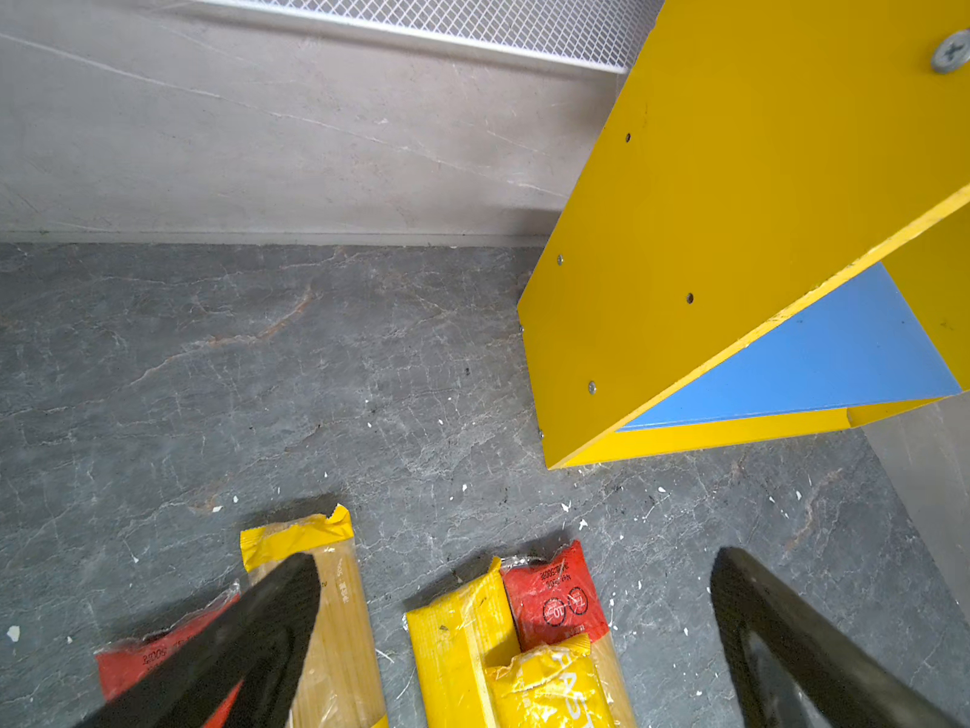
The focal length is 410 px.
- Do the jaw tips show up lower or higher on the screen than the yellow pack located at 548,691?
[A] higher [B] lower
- A
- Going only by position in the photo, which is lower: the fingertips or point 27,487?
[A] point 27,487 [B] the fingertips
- B
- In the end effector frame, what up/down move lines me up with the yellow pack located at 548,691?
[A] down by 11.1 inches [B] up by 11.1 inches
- A
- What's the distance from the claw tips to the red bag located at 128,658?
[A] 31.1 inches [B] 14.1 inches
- B
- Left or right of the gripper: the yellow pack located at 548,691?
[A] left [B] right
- B
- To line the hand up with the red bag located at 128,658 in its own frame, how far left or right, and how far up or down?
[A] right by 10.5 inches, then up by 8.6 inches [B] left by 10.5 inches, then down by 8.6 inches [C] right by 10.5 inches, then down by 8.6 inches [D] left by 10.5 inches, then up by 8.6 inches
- B
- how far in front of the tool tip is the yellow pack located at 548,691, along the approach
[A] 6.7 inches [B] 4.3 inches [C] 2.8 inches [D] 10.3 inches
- B
